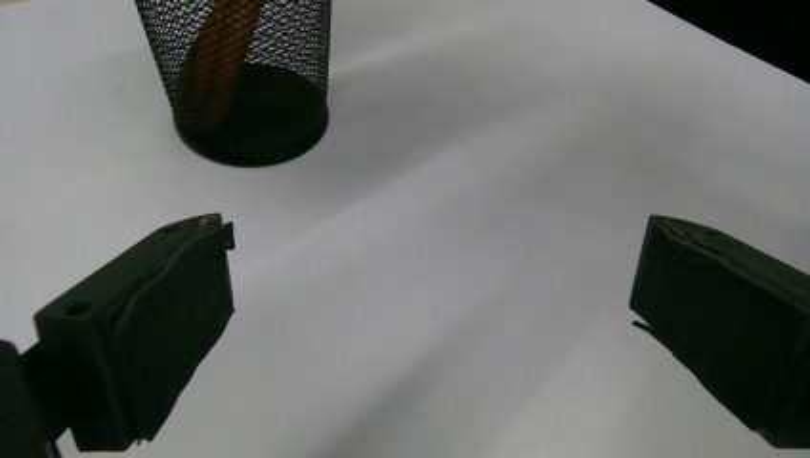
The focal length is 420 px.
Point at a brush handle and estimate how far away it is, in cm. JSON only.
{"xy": [214, 58], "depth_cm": 16.9}
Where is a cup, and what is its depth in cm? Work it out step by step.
Location: (237, 86)
Opposite edges: (163, 83), (327, 83)
Size in the image = 327 - 163 = 164 px
Actual size ≈ 7.6 cm
Distance from the camera = focal length * actual size / size in the image = 420 * 7.6 / 164 = 19.5 cm
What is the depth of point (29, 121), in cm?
20.8
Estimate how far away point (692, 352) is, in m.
0.075
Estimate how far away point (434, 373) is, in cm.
16.9
